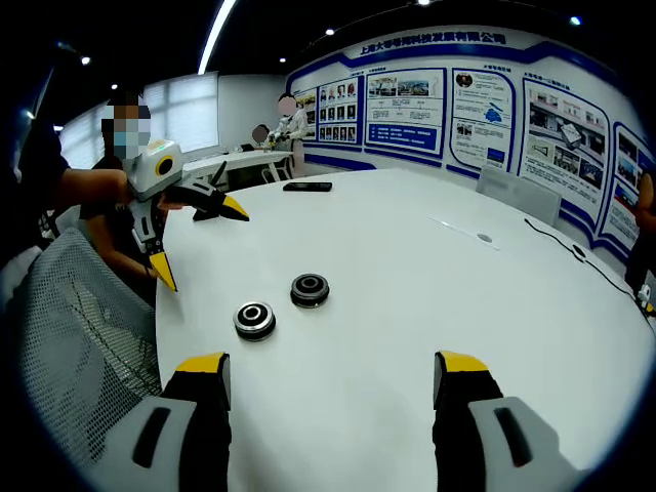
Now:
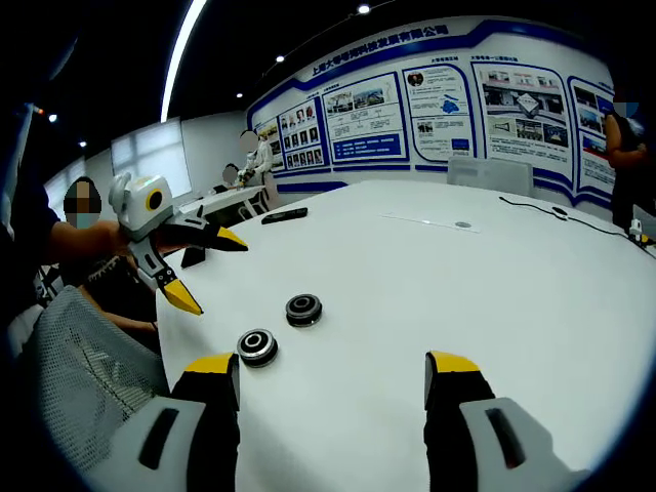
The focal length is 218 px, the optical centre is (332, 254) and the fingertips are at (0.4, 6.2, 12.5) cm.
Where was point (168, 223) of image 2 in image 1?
[176, 186]
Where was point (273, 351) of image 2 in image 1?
[271, 326]
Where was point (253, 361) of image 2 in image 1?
[249, 334]
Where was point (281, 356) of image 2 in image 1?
[280, 333]
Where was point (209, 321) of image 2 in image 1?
[206, 288]
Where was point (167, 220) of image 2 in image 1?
[175, 183]
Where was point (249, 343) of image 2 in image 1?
[247, 316]
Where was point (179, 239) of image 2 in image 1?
[185, 200]
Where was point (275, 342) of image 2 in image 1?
[274, 318]
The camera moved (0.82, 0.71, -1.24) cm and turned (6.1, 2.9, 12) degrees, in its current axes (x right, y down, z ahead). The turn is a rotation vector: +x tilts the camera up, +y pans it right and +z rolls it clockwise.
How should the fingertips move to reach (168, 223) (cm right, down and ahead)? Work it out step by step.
In image 1: (176, 186)
Lens distortion: too large to triangulate
Depth by eye ≈ 21.6 cm
Right of the camera ≈ -20.7 cm
Down from the camera ≈ -3.9 cm
From the fingertips = (right, down, depth) - fingertips = (-20.7, -3.9, 21.6) - (0.4, 6.2, 12.5) = (-21.1, -10.1, 9.1) cm
Between the fingers? no
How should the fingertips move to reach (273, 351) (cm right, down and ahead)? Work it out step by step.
In image 1: (271, 326)
Lens distortion: too large to triangulate
Depth by eye ≈ 19.8 cm
Right of the camera ≈ -6.0 cm
Down from the camera ≈ 9.7 cm
From the fingertips = (right, down, depth) - fingertips = (-6.0, 9.7, 19.8) - (0.4, 6.2, 12.5) = (-6.4, 3.5, 7.3) cm
Between the fingers? no
